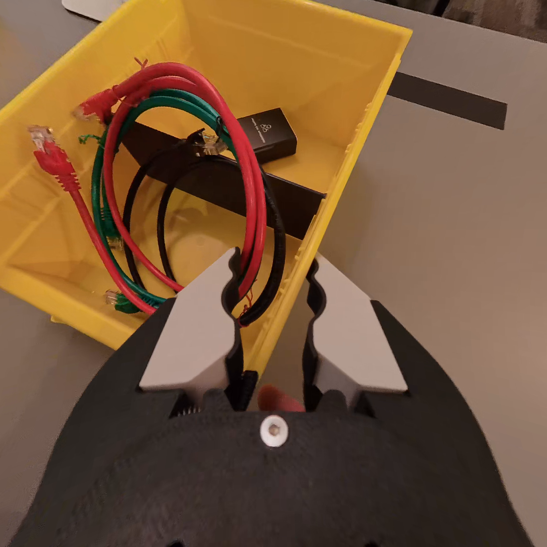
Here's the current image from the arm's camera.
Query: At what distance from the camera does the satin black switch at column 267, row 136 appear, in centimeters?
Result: Roughly 23.1 centimeters.
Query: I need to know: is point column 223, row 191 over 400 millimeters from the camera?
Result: no
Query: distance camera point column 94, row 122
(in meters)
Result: I'd say 0.174 meters.
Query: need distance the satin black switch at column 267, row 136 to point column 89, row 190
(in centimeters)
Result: Approximately 16.7 centimeters.
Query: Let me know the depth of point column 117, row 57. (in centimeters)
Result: I'd say 17.5 centimeters.
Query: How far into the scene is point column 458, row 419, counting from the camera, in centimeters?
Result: 5.6 centimeters, roughly.
